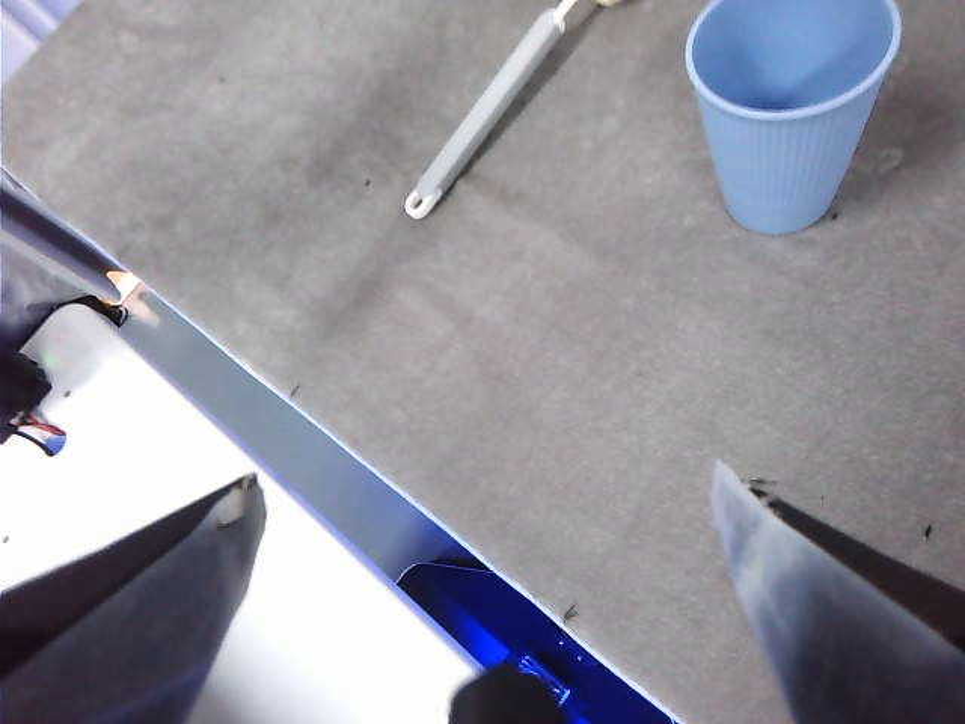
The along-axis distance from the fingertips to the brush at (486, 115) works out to 35.9 centimetres.
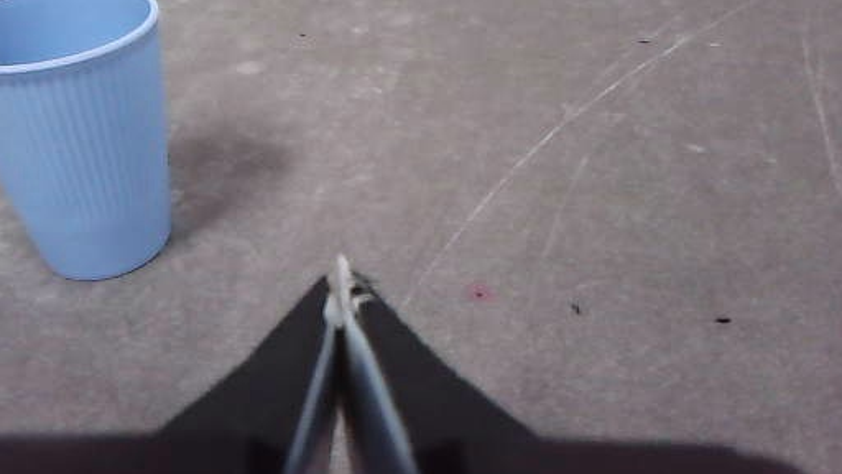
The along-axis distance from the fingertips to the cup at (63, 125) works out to 13.2 centimetres.
